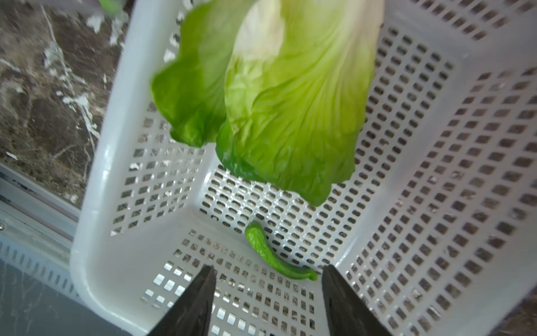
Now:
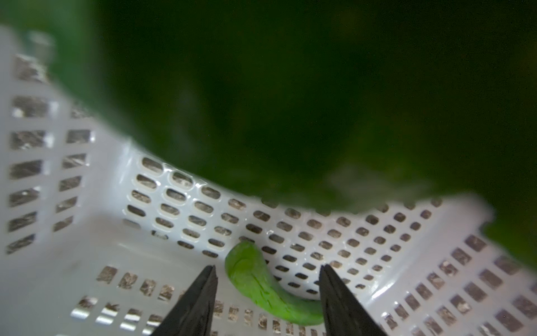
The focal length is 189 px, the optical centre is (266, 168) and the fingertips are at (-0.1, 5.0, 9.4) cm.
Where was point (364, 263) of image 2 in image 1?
[328, 236]
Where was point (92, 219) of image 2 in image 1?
[187, 208]
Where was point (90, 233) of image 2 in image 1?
[186, 214]
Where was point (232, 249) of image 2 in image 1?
[247, 226]
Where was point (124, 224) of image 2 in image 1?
[200, 211]
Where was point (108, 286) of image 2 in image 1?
[185, 247]
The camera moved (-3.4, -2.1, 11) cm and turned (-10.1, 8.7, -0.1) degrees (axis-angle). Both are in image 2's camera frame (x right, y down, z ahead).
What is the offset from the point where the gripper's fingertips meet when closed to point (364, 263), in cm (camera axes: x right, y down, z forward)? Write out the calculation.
Same point in image 1: (328, 236)
Lens distortion: small
Without the rotation = (328, 236) rotated by (10.1, -8.7, 0.1) degrees = (295, 199)
Shift in x = 295 - 364 = -69 px
Pixels from centre = 295 - 266 = 29 px
Depth = (focal length × move right - pixels from centre × move ahead) / shift = (189 × (-3.4) - 29 × 11) / (-69) = (-642.6 - 319) / (-69) = -961.6 / (-69) = 13.9 cm
Right of the camera ≈ 7.2 cm
Down from the camera ≈ 6.5 cm
Offset = (right, down, depth) - fingertips = (7.2, 6.5, 13.9) - (-0.1, 5.0, 9.4) = (7.3, 1.5, 4.5) cm
Between the fingers? no
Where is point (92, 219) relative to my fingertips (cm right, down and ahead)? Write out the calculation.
Same point in image 1: (187, 208)
Lens distortion: small
Without the rotation = (187, 208) rotated by (10.1, -8.7, 0.1) degrees = (153, 176)
Shift in x = 153 - 92 = 61 px
Pixels from centre = 153 - 266 = -113 px
Depth = (focal length × move right - pixels from centre × move ahead) / shift = (189 × (-3.4) - (-113) × 11) / 61 = (-642.6 - (-1243)) / 61 = 600.4 / 61 = 9.8 cm
Right of the camera ≈ -9.1 cm
Down from the camera ≈ 2.5 cm
Offset = (right, down, depth) - fingertips = (-9.1, 2.5, 9.8) - (-0.1, 5.0, 9.4) = (-9.0, -2.5, 0.4) cm
Between the fingers? no
